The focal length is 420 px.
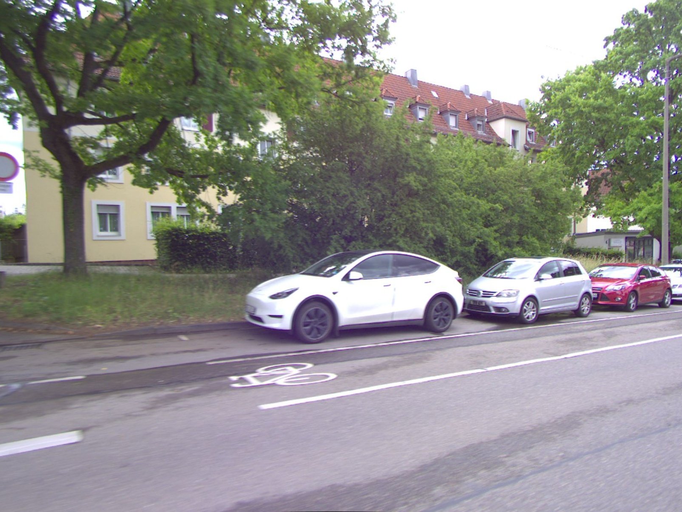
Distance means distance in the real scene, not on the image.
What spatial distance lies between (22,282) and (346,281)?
360 inches

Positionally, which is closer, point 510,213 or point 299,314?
point 299,314

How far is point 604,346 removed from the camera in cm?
742

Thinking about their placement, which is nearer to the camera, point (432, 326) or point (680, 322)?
point (432, 326)

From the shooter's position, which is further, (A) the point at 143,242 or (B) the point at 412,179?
(A) the point at 143,242

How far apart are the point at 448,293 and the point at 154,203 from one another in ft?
61.2

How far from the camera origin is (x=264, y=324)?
7.05 m

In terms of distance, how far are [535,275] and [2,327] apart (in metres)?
11.4

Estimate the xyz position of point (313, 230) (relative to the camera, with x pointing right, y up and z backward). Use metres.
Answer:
(-0.86, 0.75, -12.90)

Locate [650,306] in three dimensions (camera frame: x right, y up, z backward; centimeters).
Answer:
(1002, -156, -1371)

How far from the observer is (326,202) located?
38.7 feet

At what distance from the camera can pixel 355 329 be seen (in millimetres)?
8473

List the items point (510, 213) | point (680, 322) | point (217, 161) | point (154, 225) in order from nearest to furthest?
point (680, 322) → point (217, 161) → point (510, 213) → point (154, 225)

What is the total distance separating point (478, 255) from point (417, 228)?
3054 mm

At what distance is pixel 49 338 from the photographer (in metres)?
6.98

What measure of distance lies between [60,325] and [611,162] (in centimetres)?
3267

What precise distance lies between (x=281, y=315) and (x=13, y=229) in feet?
75.9

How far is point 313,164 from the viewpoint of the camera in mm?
12049

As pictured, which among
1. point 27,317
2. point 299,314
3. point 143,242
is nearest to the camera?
point 299,314

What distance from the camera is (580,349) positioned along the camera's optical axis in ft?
23.2

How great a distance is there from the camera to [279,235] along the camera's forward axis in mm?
12078

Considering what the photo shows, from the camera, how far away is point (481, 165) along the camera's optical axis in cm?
1597

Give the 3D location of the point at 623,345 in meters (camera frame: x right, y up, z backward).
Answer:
(5.06, -1.54, -7.56)
